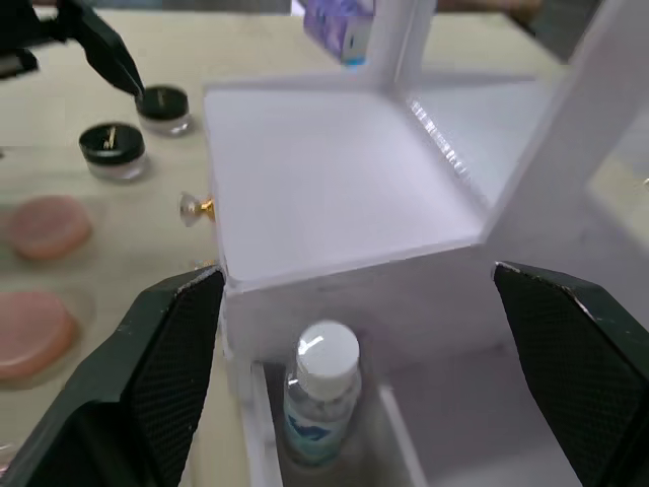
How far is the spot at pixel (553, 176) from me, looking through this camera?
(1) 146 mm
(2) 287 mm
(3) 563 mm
1
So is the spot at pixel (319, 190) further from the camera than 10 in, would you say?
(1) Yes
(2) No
2
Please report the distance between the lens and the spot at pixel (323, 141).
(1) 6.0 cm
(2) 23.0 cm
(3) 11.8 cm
2
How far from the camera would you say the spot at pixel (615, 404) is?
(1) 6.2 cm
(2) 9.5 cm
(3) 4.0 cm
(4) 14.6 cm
1
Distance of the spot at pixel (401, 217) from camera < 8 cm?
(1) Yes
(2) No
2
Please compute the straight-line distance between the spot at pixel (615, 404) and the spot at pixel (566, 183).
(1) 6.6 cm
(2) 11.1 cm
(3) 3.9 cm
2
